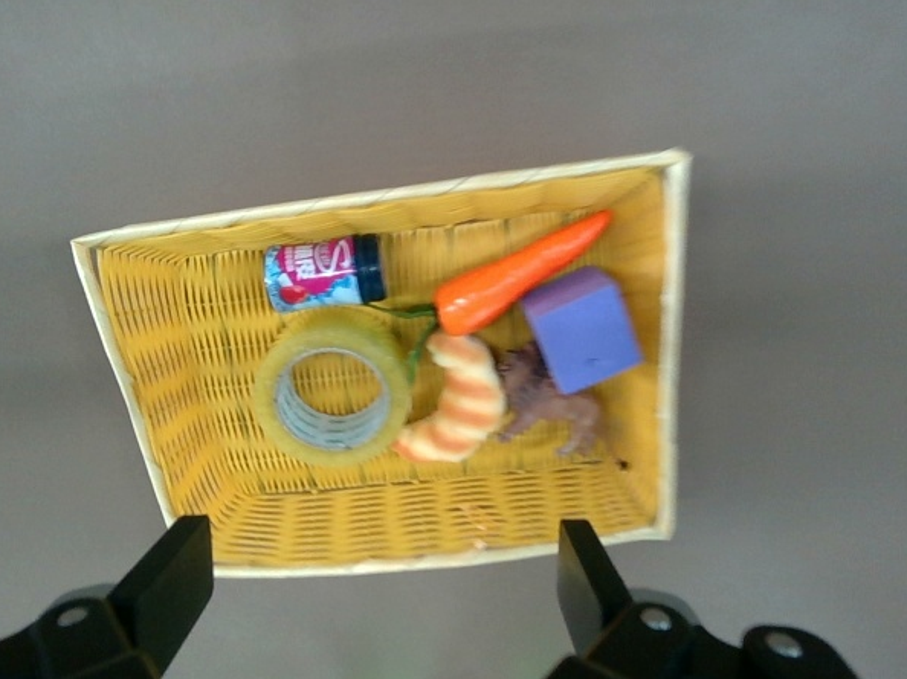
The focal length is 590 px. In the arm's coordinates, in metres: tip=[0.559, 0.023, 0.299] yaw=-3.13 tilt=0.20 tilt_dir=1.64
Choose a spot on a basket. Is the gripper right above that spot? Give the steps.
Basket: pixel (121, 347)
Spot straight below the gripper: (406, 273)
Gap right in the picture: about -0.197 m
Gap up in the picture: about -0.036 m
Picture right, in the arm's axes = (cos(yaw), sin(yaw)) = (cos(-3.13), sin(-3.13)) = (-1.000, -0.012)
Picture up, in the arm's axes = (-sin(yaw), cos(yaw)) = (0.012, -1.000)
Move = gap right * picture right + gap up * picture up = -0.197 * (-1.000, -0.012) + (-0.036) * (0.012, -1.000) = (0.197, 0.038) m
Target = tip + move = (0.559, 0.023) + (0.197, 0.038) = (0.756, 0.061) m
Length of the move = sqrt(0.197^2 + 0.038^2) = 0.201 m
Lined up (within 0.02 m)? 0.201 >= 0.02, so no
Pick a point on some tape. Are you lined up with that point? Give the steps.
Tape: pixel (335, 400)
Spot straight below the gripper: (406, 273)
Gap right in the picture: about -0.061 m
Gap up in the picture: about -0.106 m
Picture right, in the arm's axes = (cos(yaw), sin(yaw)) = (cos(-3.13), sin(-3.13)) = (-1.000, -0.012)
Picture up, in the arm's axes = (-sin(yaw), cos(yaw)) = (0.012, -1.000)
Move = gap right * picture right + gap up * picture up = -0.061 * (-1.000, -0.012) + (-0.106) * (0.012, -1.000) = (0.060, 0.107) m
Target = tip + move = (0.559, 0.023) + (0.060, 0.107) = (0.619, 0.130) m
Length of the move = sqrt(0.060^2 + 0.107^2) = 0.123 m
Lined up (within 0.02 m)? 0.123 >= 0.02, so no
